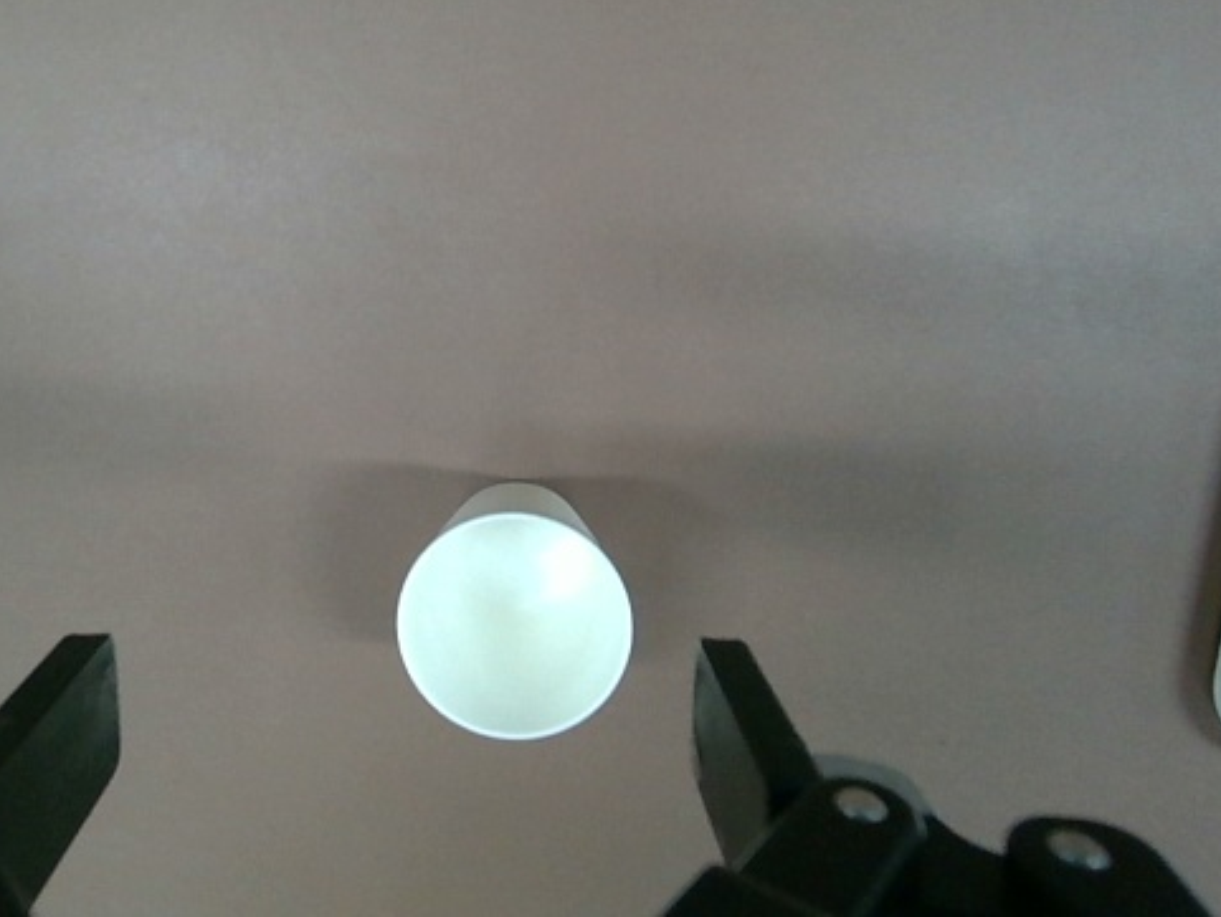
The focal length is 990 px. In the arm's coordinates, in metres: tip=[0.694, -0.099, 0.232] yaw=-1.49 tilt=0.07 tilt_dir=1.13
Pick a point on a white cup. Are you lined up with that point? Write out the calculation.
White cup: pixel (477, 662)
Where the gripper would land: (475, 439)
Error right in the image ≈ 0.002 m
Error up in the image ≈ -0.072 m
Image right, in the arm's axes = (cos(yaw), sin(yaw)) = (cos(-1.49), sin(-1.49)) = (0.081, -0.997)
Image up, in the arm's axes = (-sin(yaw), cos(yaw)) = (0.997, 0.081)
Move = error right × image right + error up × image up = 0.002 × (0.081, -0.997) + (-0.072) × (0.997, 0.081) = (-0.072, -0.008) m
New position = tip + move = (0.694, -0.099) + (-0.072, -0.008) = (0.622, -0.107) m
Length of the move = √((-0.072)² + (-0.008)²) = 0.072 m
Lined up (within 0.02 m)? 0.072 ≥ 0.02, so no
